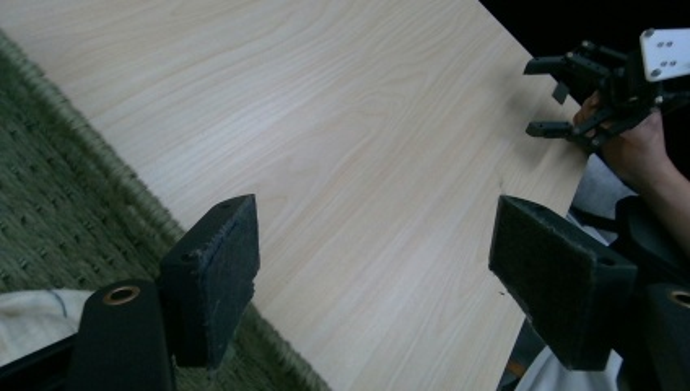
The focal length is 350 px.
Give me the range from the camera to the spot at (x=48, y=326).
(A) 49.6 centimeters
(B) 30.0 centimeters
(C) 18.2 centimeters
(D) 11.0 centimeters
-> C
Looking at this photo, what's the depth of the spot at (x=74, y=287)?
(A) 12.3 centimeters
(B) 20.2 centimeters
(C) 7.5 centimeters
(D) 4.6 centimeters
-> B
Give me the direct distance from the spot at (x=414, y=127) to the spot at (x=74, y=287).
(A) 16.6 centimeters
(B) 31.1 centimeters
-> B
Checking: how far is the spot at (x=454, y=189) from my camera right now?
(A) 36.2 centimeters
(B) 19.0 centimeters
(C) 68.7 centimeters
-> A
